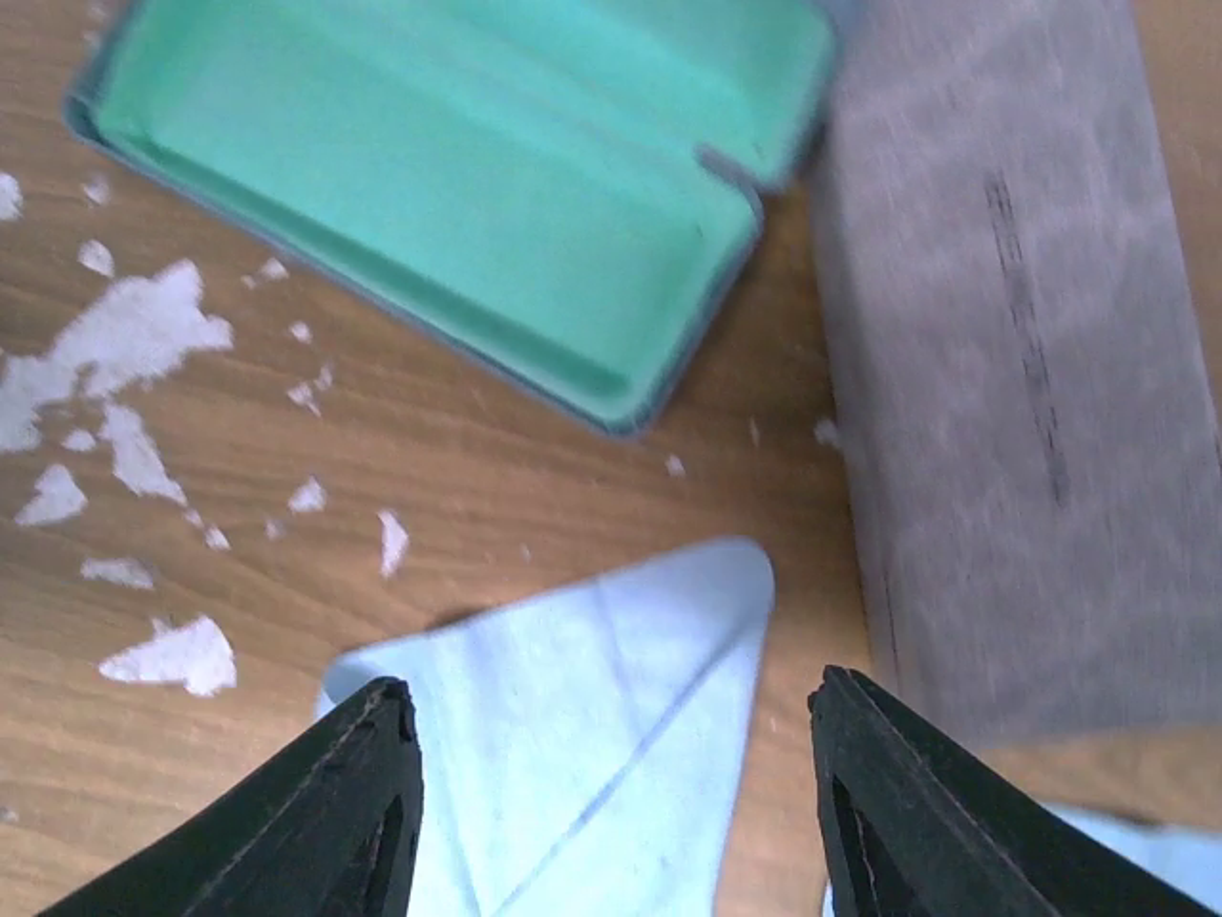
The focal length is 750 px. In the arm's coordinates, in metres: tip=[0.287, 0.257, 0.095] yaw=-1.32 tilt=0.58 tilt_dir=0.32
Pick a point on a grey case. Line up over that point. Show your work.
Grey case: at (993, 342)
Spot straight below the gripper: (633, 642)
Error right in the image ~ 0.073 m
Error up in the image ~ 0.062 m
Image right, in the arm's axes = (cos(yaw), sin(yaw)) = (cos(-1.32), sin(-1.32)) = (0.248, -0.969)
Image up, in the arm's axes = (-sin(yaw), cos(yaw)) = (0.969, 0.248)
Move = error right * image right + error up * image up = 0.073 * (0.248, -0.969) + 0.062 * (0.969, 0.248) = (0.078, -0.055) m
Goal = tip + move = (0.287, 0.257) + (0.078, -0.055) = (0.365, 0.202) m
Length of the move = sqrt(0.078**2 + (-0.055)**2) = 0.095 m
Lined up before moving (within 0.02 m)? 0.095 >= 0.02, so no
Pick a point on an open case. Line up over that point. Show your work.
Open case: at (440, 193)
Spot straight below the gripper: (633, 642)
Error right in the image ~ -0.047 m
Error up in the image ~ 0.110 m
Image right, in the arm's axes = (cos(yaw), sin(yaw)) = (cos(-1.32), sin(-1.32)) = (0.248, -0.969)
Image up, in the arm's axes = (-sin(yaw), cos(yaw)) = (0.969, 0.248)
Move = error right * image right + error up * image up = -0.047 * (0.248, -0.969) + 0.110 * (0.969, 0.248) = (0.095, 0.073) m
Goal = tip + move = (0.287, 0.257) + (0.095, 0.073) = (0.382, 0.330) m
Length of the move = sqrt(0.095**2 + 0.073**2) = 0.120 m
Lined up before moving (within 0.02 m)? 0.120 >= 0.02, so no
